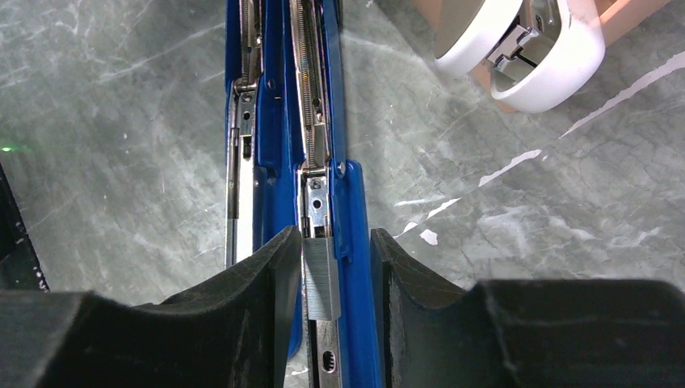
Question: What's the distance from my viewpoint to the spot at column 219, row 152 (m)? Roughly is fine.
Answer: 0.21 meters

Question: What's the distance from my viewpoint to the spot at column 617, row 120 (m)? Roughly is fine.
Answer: 0.15 meters

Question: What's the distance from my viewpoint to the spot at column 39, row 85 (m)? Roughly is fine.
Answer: 0.26 meters

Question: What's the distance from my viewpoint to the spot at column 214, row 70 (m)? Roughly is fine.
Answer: 0.21 meters

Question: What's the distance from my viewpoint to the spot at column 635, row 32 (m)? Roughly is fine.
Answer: 0.15 meters

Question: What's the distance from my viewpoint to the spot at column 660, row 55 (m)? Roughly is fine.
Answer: 0.15 meters

